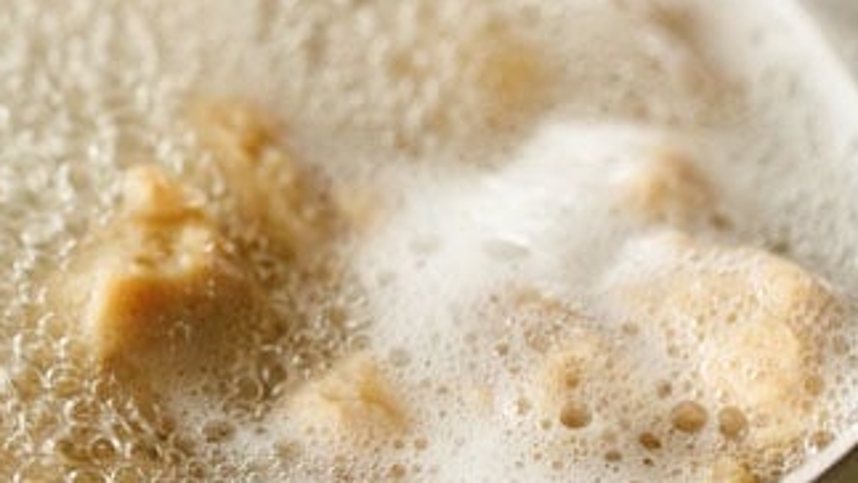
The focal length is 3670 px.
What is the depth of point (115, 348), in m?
0.34
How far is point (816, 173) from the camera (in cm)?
36.8
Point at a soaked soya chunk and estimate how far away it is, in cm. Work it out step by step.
Position in the image: (684, 370)
Edge pixels: (508, 356), (824, 378)
Apparent size = √((824 − 508)² + (378 − 356)²) = 317 px
True size ≈ 2.9 cm
Distance from the camera = focal length × true size / apparent size = 3670 × 2.9 / 317 = 33.6 cm
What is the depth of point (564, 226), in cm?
35.8
